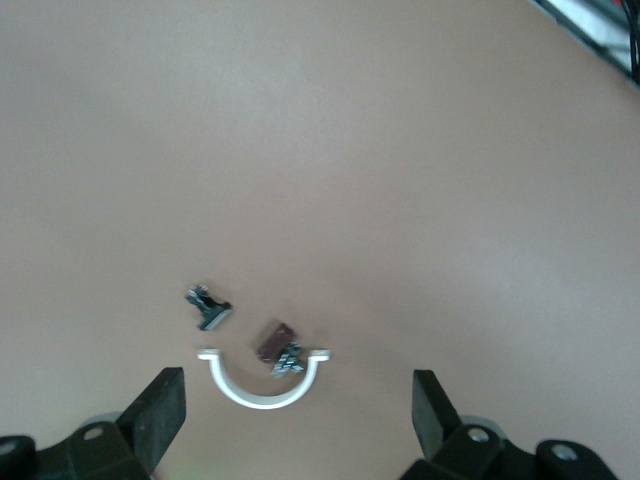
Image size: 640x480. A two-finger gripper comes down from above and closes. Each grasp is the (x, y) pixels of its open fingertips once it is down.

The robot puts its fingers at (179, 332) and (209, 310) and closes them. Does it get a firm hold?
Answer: No

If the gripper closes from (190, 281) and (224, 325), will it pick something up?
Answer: Yes

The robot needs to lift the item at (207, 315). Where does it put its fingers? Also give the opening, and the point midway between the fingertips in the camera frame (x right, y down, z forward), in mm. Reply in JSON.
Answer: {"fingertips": [[191, 283], [220, 326]], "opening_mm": 80, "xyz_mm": [-181, 94, 598]}

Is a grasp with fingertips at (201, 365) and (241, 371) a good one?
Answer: Yes

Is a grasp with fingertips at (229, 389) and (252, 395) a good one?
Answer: No

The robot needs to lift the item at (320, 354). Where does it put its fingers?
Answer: [[260, 412], [267, 386]]

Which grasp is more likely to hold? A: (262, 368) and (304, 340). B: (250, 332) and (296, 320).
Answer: A

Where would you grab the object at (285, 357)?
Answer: [[267, 372], [290, 323]]

